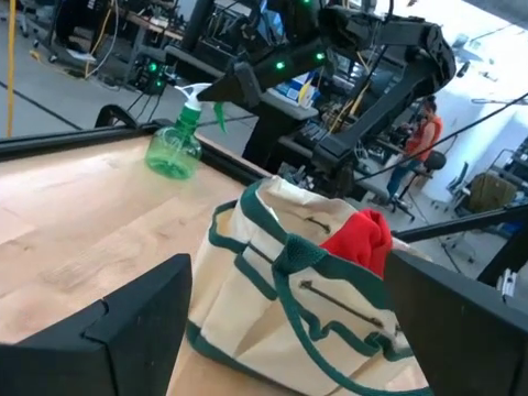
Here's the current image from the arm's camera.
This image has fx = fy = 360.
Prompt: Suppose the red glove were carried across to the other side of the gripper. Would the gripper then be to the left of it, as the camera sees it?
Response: no

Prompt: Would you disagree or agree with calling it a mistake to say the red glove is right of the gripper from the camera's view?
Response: disagree

